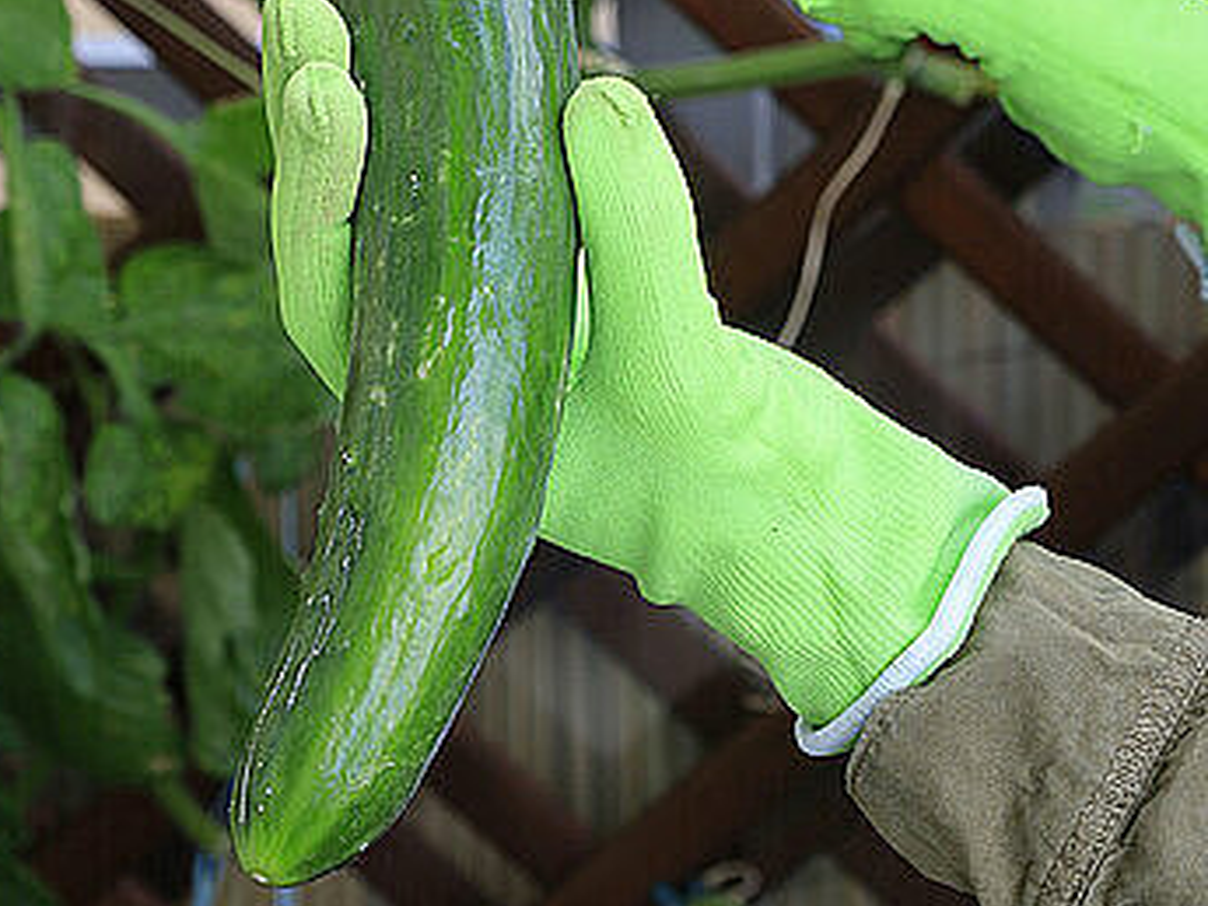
Operator: Let me know the length of the green gardening glove located at (681, 411). Measure in metres. Use a full sentence.
Robot: The overall length of the green gardening glove located at (681, 411) works out to 0.21 m.
Operator: Depth to the dark green cucumber located at (421, 222), please. Measure in metres. Use a full sentence.
Robot: Judging by eye, the dark green cucumber located at (421, 222) is 0.80 m from the camera.
